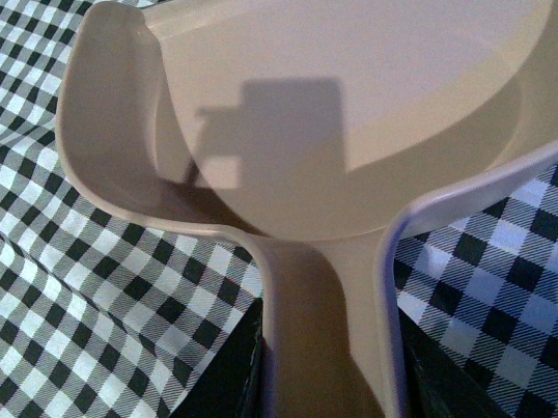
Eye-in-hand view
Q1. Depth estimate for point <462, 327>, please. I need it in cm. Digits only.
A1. 15.2

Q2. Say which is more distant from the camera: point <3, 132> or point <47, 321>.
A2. point <3, 132>

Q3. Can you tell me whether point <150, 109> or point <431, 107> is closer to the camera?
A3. point <431, 107>

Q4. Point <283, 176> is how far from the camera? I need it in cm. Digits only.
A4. 17.6

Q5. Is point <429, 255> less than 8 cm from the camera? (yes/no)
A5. No.

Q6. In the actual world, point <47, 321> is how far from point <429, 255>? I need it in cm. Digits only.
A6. 19.0

